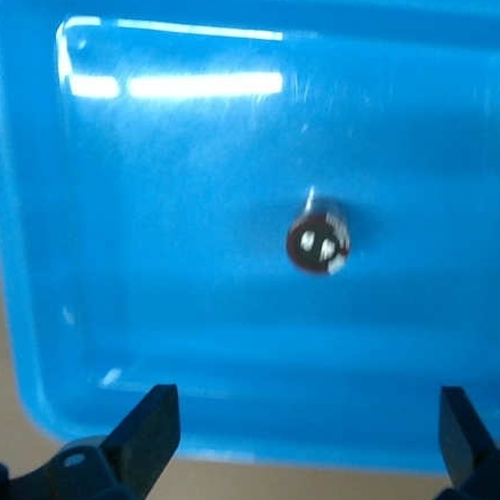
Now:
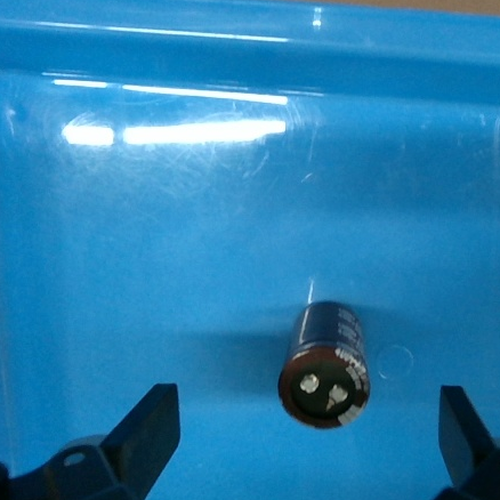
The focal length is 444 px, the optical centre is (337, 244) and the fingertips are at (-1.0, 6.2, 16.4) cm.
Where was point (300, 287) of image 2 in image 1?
[301, 188]
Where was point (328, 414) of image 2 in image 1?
[321, 262]
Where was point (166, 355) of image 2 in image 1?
[198, 236]
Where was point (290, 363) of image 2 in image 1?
[294, 227]
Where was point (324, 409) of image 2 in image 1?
[318, 260]
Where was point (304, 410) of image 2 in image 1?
[303, 261]
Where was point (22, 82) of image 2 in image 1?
[89, 23]
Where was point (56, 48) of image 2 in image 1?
out of view
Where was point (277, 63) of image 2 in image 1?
[279, 9]
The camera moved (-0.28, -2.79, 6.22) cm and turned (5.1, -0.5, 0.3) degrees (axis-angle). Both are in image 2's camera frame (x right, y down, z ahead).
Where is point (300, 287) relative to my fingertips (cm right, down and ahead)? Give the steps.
Match in image 1: (301, 188)
Lens distortion: small
Without the rotation = (301, 188) rotated by (-5.1, 0.5, -0.3) degrees = (305, 228)
Shift in y = 228 - 287 = -59 px
Pixels from centre = 228 - 244 = -16 px
Depth = (focal length · move down - pixels from centre · move ahead) / shift = (444 · (-2.79) - (-16) · 6.22) / (-59) = (-1238.76 - (-99.52)) / (-59) = -1139.24 / (-59) = 19.3 cm
Right of the camera = (x - centre x) · depth / focal length = (300 - 337) · 19.3 / 444 = -1.6 cm
Down from the camera = (y - centre y) · depth / focal length = (287 - 244) · 19.3 / 444 = 1.9 cm
From the fingertips = (right, down, depth) - fingertips = (-1.6, 1.9, 19.3) - (-1.0, 6.2, 16.4) = (-0.6, -4.3, 2.9) cm
Would closing now pinch that exact spot? no
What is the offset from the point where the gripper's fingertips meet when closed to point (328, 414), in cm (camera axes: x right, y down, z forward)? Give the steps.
Match in image 1: (321, 262)
Lens distortion: small
Without the rotation = (321, 262) rotated by (-5.1, 0.5, -0.3) degrees = (325, 302)
Shift in y = 302 - 414 = -112 px
Pixels from centre = 302 - 244 = 58 px
Depth = (focal length · move down - pixels from centre · move ahead) / shift = (444 · (-2.79) - 58 · 6.22) / (-112) = (-1238.76 - 360.76) / (-112) = -1599.52 / (-112) = 14.3 cm
Right of the camera = (x - centre x) · depth / focal length = (328 - 337) · 14.3 / 444 = -0.3 cm
Down from the camera = (y - centre y) · depth / focal length = (414 - 244) · 14.3 / 444 = 5.5 cm
From the fingertips = (right, down, depth) - fingertips = (-0.3, 5.5, 14.3) - (-1.0, 6.2, 16.4) = (0.7, -0.7, -2.1) cm
Would closing now pinch that exact spot? yes
